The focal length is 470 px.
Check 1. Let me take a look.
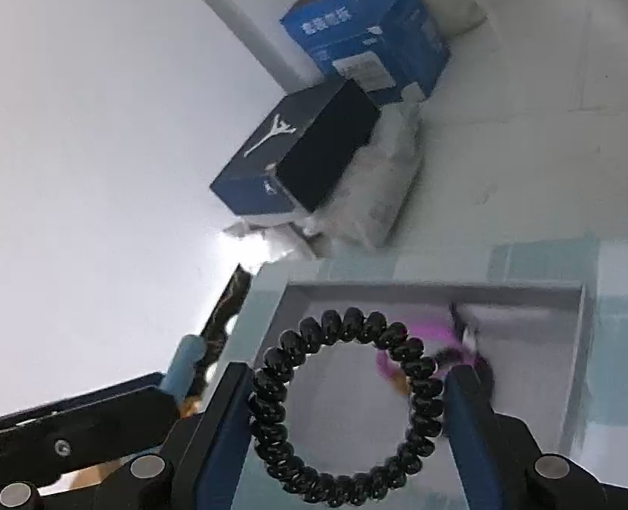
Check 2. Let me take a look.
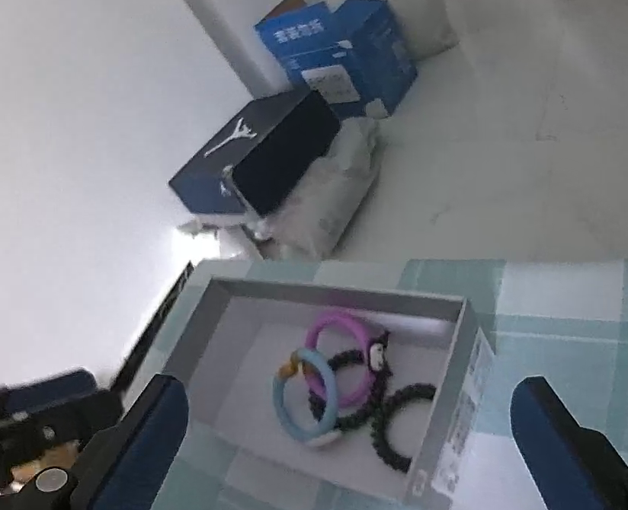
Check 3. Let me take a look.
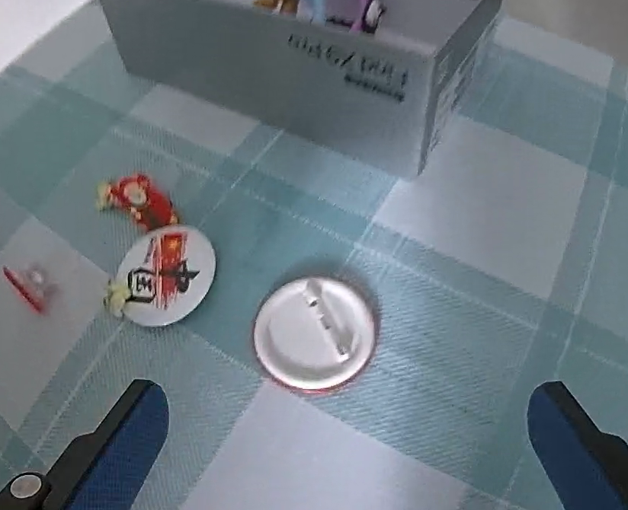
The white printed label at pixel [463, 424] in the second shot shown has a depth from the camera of 20.4 centimeters.
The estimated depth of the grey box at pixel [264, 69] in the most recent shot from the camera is 18.0 centimeters.
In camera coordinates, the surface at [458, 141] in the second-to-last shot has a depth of 104.7 centimeters.
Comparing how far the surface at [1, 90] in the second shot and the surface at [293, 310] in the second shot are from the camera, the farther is the surface at [1, 90] in the second shot.
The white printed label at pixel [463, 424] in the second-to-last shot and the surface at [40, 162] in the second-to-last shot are 96.1 centimeters apart.
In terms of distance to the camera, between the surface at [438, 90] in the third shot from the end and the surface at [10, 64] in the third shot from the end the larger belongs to the surface at [438, 90] in the third shot from the end.
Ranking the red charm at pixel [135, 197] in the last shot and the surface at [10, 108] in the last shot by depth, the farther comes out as the surface at [10, 108] in the last shot.
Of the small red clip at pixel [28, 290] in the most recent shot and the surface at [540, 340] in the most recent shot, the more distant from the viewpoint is the small red clip at pixel [28, 290] in the most recent shot.
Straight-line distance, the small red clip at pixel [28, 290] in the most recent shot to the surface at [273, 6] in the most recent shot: 18.0 centimeters.
